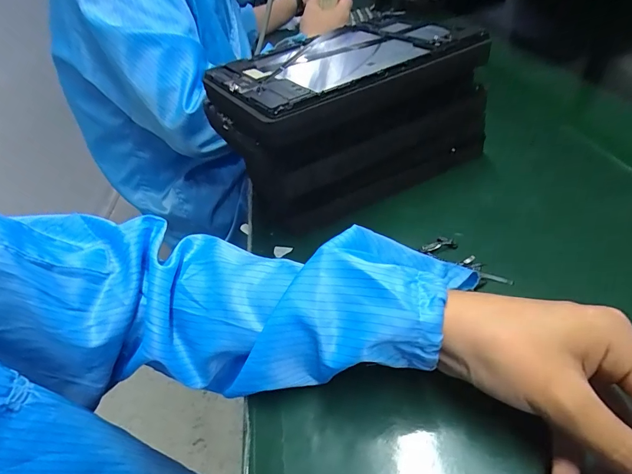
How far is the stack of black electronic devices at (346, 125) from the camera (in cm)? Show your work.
Endpoints: (209, 124), (490, 38)
True span ≈ 31.4 cm
Span in the image = √((490 − 209)² + (124 − 38)²) = 294 px
Focal length ≈ 380 px
Depth = focal length × true span / span in the image = 380 × 31.4 / 294 = 40.6 cm
